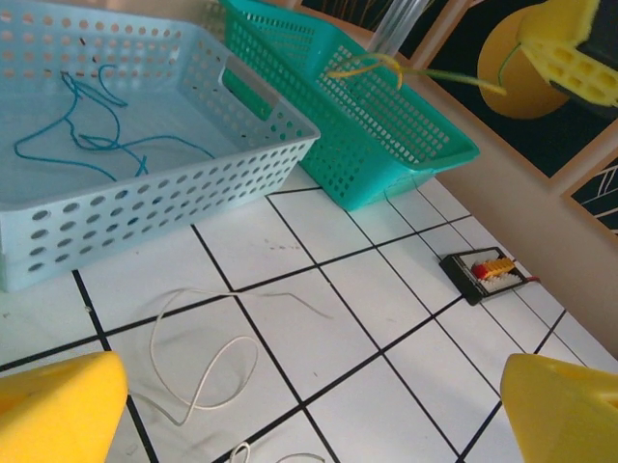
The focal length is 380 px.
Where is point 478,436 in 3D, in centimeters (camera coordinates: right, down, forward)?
(14.7, 17.4, 32.4)

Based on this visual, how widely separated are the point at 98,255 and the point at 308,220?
8.56 inches

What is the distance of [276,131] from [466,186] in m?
0.455

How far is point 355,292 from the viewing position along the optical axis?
0.376 meters

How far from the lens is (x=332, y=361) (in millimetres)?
306

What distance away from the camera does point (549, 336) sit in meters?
0.498

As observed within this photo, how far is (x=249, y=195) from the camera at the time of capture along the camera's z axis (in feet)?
1.221

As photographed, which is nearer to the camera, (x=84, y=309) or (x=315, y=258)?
(x=84, y=309)

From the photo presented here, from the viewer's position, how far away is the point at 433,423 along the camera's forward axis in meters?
0.311

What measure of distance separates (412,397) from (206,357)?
177 mm

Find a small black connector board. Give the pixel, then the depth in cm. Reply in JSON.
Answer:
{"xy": [483, 274], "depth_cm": 47.7}

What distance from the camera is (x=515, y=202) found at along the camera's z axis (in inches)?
26.20

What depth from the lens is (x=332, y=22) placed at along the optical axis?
2.234 ft

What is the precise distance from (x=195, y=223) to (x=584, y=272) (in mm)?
611

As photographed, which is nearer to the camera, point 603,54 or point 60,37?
point 603,54

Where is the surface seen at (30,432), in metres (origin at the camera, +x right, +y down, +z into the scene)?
(-0.047, 0.034, 0.064)

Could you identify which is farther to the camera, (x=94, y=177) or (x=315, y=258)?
(x=315, y=258)

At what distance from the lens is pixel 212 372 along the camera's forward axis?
0.254 m
